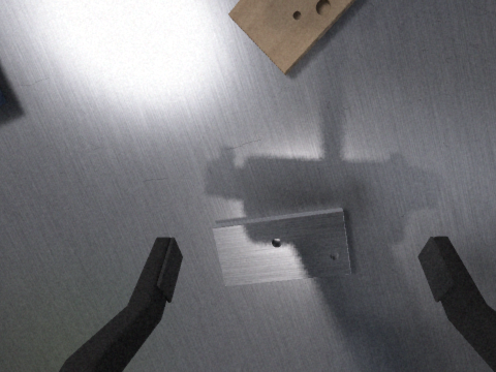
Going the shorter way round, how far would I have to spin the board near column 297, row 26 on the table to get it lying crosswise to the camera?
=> 46 degrees.
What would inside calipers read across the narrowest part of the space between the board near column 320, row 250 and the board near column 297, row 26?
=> 0.09 metres.
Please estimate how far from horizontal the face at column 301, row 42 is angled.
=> 0 degrees.
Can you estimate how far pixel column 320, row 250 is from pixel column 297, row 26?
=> 0.14 metres.
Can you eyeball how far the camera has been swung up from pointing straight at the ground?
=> 17 degrees.
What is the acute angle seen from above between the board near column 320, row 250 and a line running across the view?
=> 11 degrees.
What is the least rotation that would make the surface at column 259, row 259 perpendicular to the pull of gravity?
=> 0 degrees.
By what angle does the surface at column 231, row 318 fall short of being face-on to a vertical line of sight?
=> 0 degrees.
